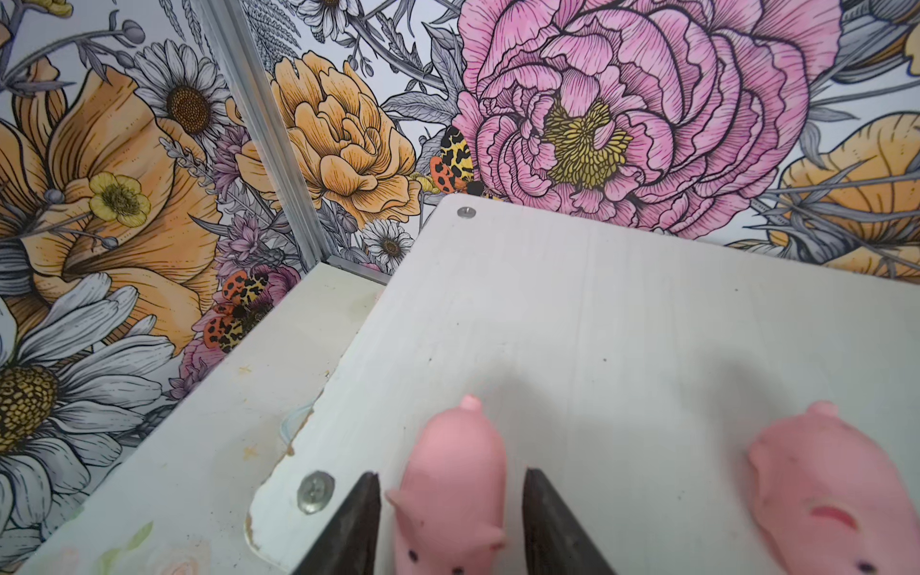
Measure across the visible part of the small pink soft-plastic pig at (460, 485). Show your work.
True span: about 2.9 cm
Edge pixels: (400, 485), (505, 485)
Span in the image = 505 - 400 = 105 px
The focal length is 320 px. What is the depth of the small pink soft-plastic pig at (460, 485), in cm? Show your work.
Depth = focal length * true span / span in the image = 320 * 2.9 / 105 = 8.8 cm
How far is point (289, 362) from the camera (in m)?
0.543
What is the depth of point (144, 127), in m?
0.403
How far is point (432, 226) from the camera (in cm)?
19.8
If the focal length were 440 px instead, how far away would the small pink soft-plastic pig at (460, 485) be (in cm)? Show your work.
Depth = focal length * true span / span in the image = 440 * 2.9 / 105 = 12.2 cm
